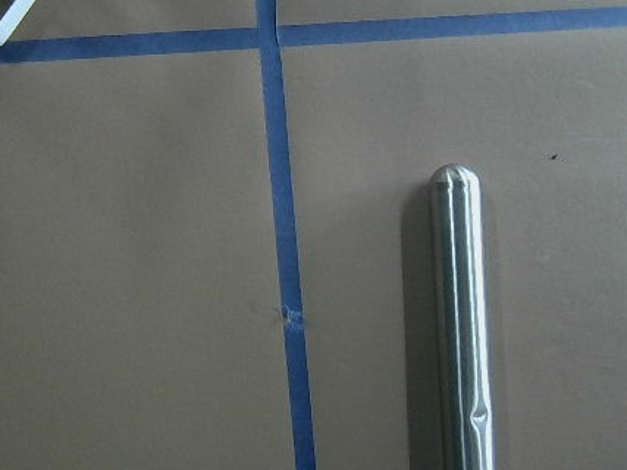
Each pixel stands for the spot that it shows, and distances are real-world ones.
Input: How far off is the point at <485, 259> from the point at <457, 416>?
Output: Approximately 0.078 metres.
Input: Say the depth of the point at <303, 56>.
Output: Approximately 0.326 metres.
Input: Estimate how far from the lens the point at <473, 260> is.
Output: Approximately 0.324 metres.
